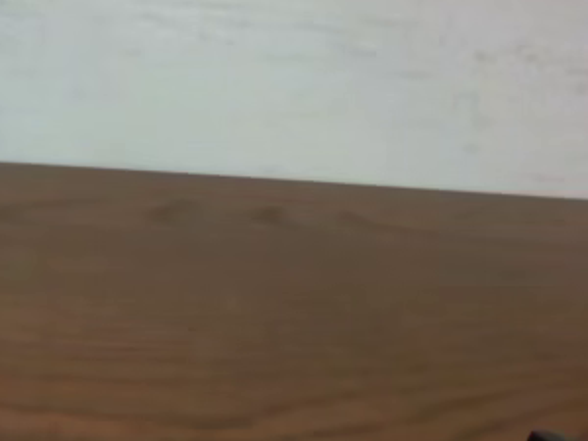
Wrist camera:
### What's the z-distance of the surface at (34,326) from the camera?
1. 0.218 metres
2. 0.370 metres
2. 0.370 metres

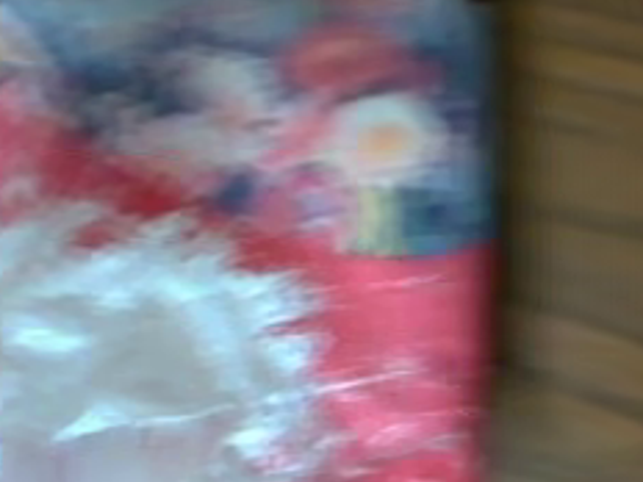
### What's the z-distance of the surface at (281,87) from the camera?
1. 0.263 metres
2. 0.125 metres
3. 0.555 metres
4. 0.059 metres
2. 0.125 metres

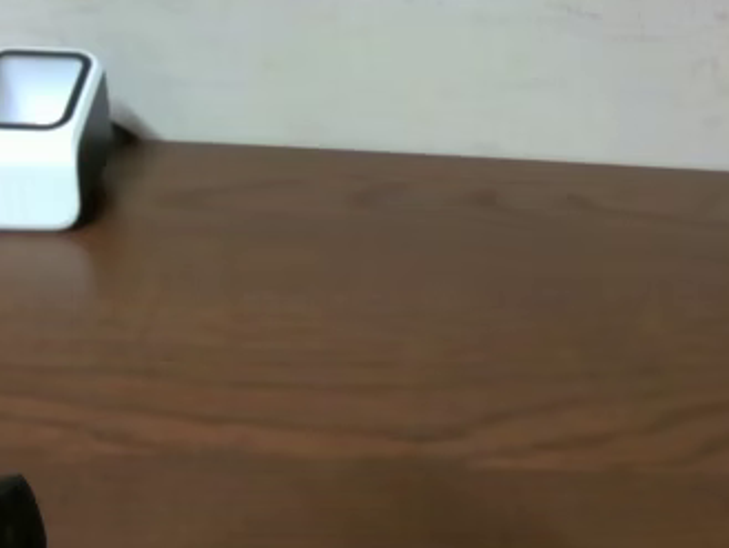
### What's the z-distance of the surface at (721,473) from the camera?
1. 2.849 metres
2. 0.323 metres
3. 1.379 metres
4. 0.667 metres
2. 0.323 metres

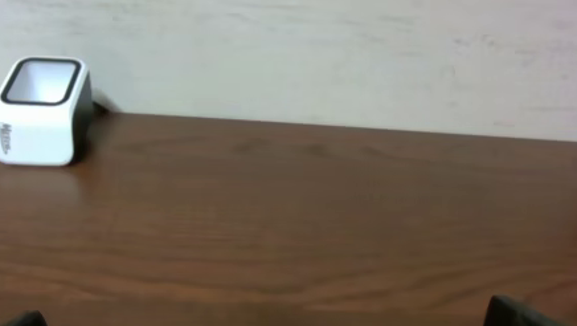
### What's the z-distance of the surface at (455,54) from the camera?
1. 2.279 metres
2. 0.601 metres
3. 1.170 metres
2. 0.601 metres

